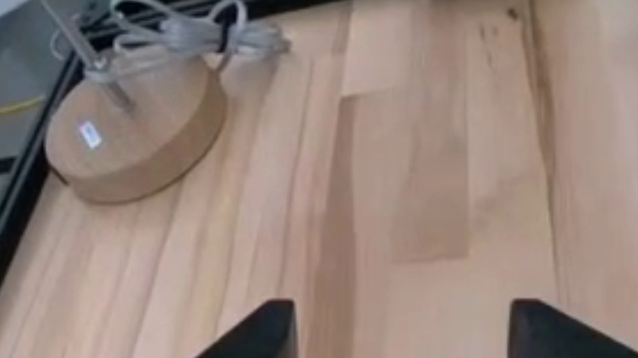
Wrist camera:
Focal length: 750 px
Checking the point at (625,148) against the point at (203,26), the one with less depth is the point at (625,148).
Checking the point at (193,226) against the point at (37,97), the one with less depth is the point at (193,226).
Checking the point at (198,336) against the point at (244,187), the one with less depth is the point at (198,336).
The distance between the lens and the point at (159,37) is 0.563 m.
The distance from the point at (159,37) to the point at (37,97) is 1.971 m.
